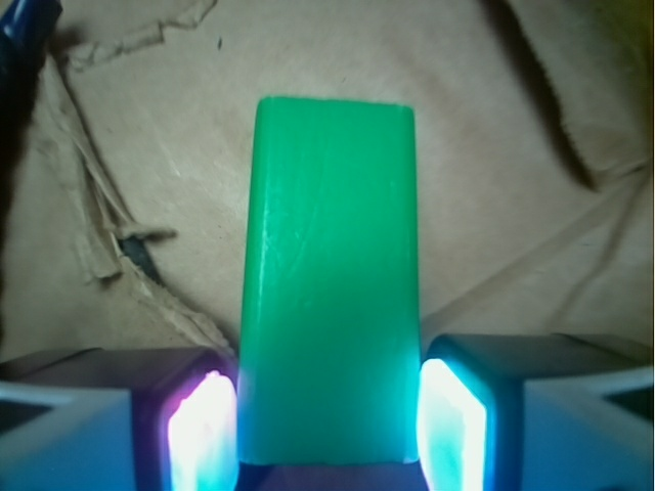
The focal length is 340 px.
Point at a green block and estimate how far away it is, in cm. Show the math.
Position in the image: (331, 345)
Edge pixels: (326, 464), (337, 101)
Apparent size = √((337 − 326)² + (464 − 101)²) = 363 px
Physical size ≈ 6.4 cm
Distance = focal length × physical size / apparent size = 340 × 6.4 / 363 = 6.0 cm
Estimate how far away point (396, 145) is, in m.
0.06
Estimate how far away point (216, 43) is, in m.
0.08
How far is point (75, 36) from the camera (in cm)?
7.5
